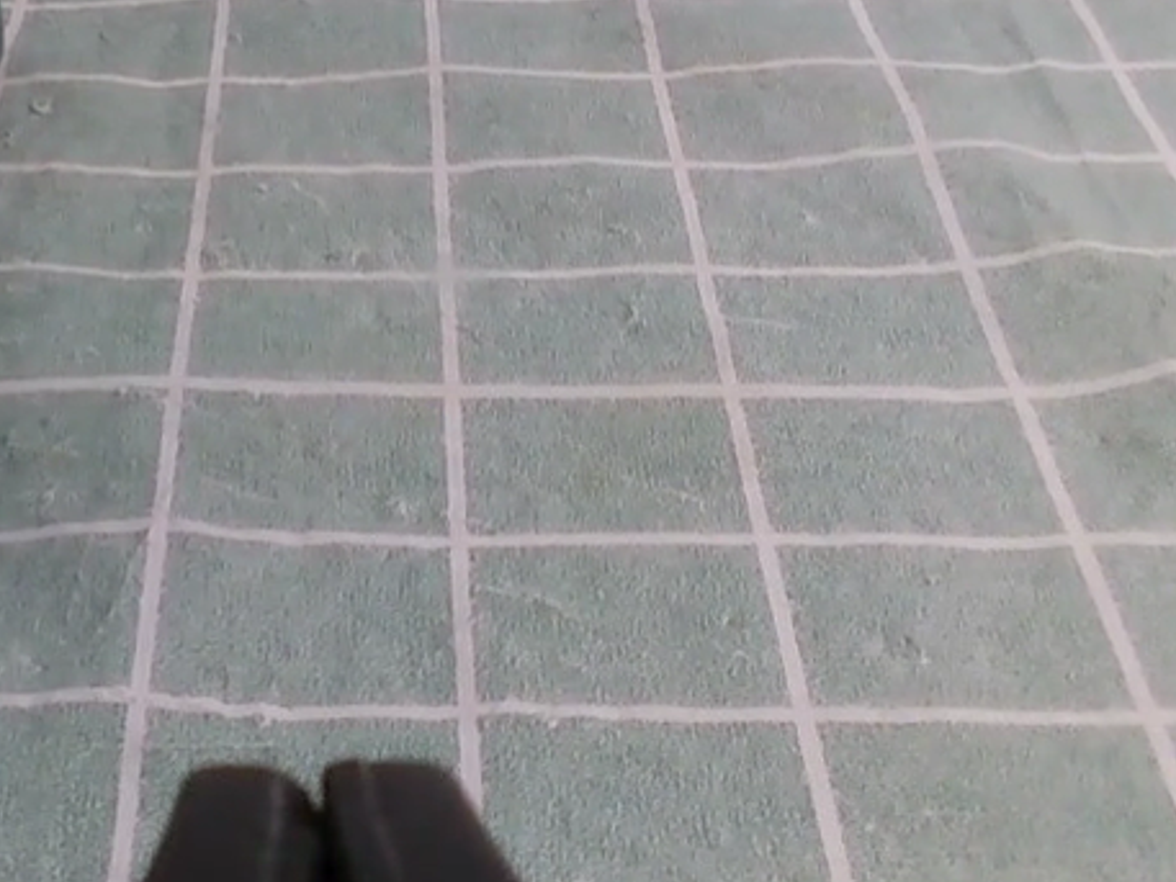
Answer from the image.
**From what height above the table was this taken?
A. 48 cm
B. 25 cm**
B. 25 cm

